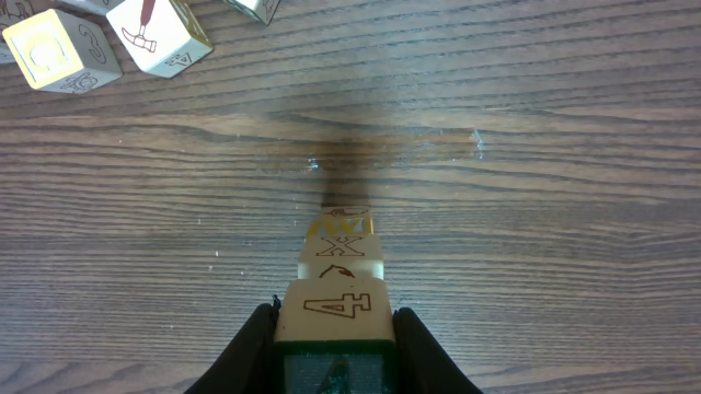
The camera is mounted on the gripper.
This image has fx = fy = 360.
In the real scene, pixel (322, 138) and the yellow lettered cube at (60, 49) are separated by 5.3 inches, point to point.
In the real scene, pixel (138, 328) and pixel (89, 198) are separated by 3.6 inches, point to point.
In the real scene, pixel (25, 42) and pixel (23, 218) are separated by 4.5 inches, point to point.
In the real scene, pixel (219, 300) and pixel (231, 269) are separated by 0.9 inches, point to point.
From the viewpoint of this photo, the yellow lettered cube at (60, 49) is 6.7 inches away.
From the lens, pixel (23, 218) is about 8.7 inches away.
